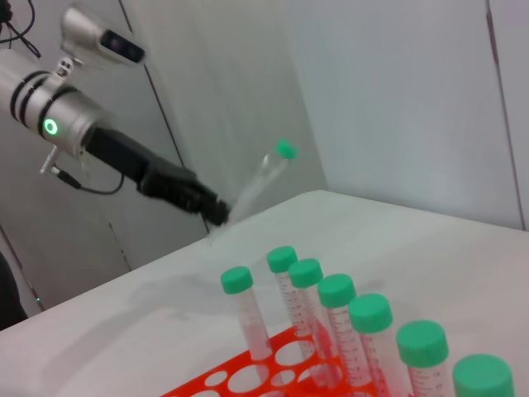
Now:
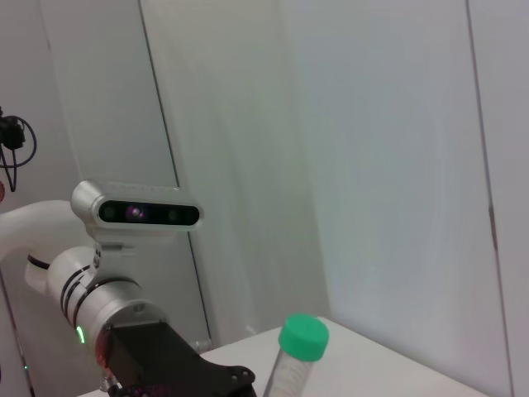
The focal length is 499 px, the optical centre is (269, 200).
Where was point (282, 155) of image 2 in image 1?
[256, 35]
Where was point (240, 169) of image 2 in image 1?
[214, 61]
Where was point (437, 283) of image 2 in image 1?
[434, 120]
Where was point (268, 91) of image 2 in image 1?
out of view
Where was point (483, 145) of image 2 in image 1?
out of view
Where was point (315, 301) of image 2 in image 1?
[308, 185]
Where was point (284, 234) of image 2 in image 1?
[269, 122]
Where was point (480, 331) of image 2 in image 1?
[482, 159]
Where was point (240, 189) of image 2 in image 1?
[217, 84]
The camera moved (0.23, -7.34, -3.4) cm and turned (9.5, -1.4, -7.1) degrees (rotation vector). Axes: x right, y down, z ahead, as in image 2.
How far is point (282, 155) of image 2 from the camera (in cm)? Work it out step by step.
Match in image 1: (256, 35)
Lens distortion: small
With the camera's turn undone = (256, 35) rotated by (-9.5, 1.4, 7.1) degrees = (283, 123)
Parallax in y = 123 - 155 = -32 px
Pixels from centre = 123 - 200 = -77 px
Depth = (focal length * move down - pixels from centre * move ahead) / parallax = (499 * (-7.34) - (-77) * (-3.4)) / (-32) = (-3662.66 - 261.8) / (-32) = -3924.46 / (-32) = 122.6 cm
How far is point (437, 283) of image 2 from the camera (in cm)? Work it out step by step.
Match in image 1: (434, 120)
Lens distortion: small
With the camera's turn undone = (434, 120) rotated by (-9.5, 1.4, 7.1) degrees = (450, 225)
Parallax in y = 225 - 283 = -58 px
Pixels from centre = 225 - 200 = 25 px
Depth = (focal length * move down - pixels from centre * move ahead) / parallax = (499 * (-7.34) - 25 * (-3.4)) / (-58) = (-3662.66 - (-85)) / (-58) = -3577.66 / (-58) = 61.7 cm
